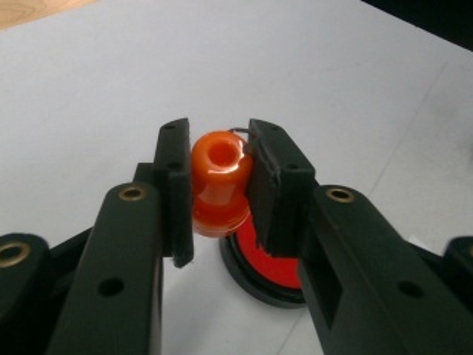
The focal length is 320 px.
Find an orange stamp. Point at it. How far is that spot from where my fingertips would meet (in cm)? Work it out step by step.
Where the fingertips would meet: at (210, 163), depth ≈ 10.8 cm
Orange stamp: at (219, 181), depth ≈ 9.9 cm
Forward = object depth - fingertip depth = 9.9 - 10.8 = -0.9 cm
Right of the fingertips ≈ 0.2 cm
Down from the fingertips ≈ 0.6 cm
Total distance = √(forward² + right² + down²) = √((-0.9)² + 0.2² + 0.6²) = 1.1 cm
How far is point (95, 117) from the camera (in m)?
0.215
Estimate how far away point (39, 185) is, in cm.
17.7
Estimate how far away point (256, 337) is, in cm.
14.9
